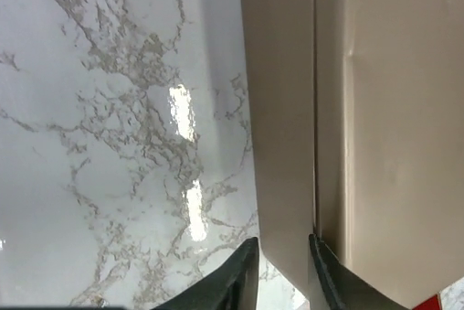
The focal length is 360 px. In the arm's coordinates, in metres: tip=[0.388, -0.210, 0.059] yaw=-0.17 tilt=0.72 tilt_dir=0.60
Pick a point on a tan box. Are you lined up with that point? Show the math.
Tan box: at (411, 101)
Spot straight below the gripper: (233, 206)
Error right in the picture ≈ 0.047 m
Error up in the picture ≈ 0.057 m
Picture right, in the arm's axes = (cos(yaw), sin(yaw)) = (cos(-0.17), sin(-0.17)) = (0.986, -0.169)
Picture up, in the arm's axes = (-sin(yaw), cos(yaw)) = (0.169, 0.986)
Move = error right × picture right + error up × picture up = 0.047 × (0.986, -0.169) + 0.057 × (0.169, 0.986) = (0.056, 0.048) m
Goal = tip + move = (0.388, -0.210) + (0.056, 0.048) = (0.444, -0.162) m
Length of the move = √(0.056² + 0.048²) = 0.074 m
Lined up (within 0.02 m)? 0.074 ≥ 0.02, so no
